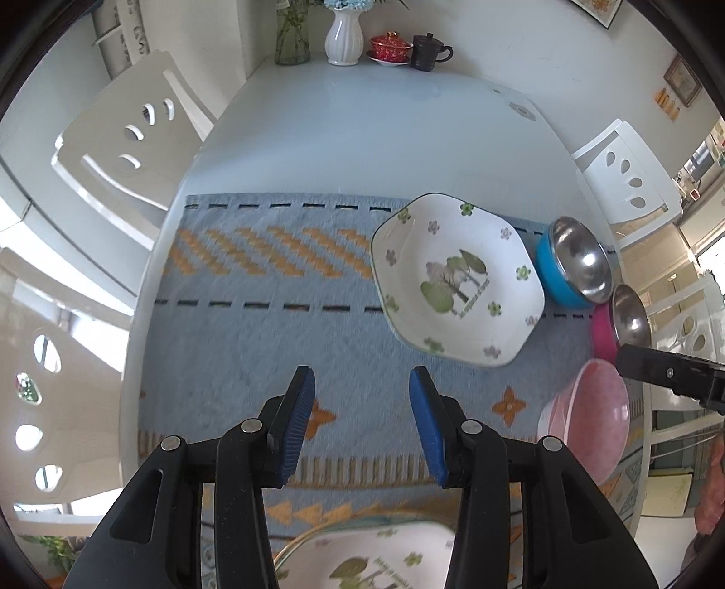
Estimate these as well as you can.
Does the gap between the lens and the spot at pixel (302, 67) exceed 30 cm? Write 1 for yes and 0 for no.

1

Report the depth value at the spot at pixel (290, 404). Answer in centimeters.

8.8 cm

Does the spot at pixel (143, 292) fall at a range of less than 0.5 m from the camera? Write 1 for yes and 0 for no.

1

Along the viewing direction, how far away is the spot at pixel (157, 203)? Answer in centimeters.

37.6 cm

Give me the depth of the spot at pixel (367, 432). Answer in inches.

8.8 in

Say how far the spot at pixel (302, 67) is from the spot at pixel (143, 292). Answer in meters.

0.608 m

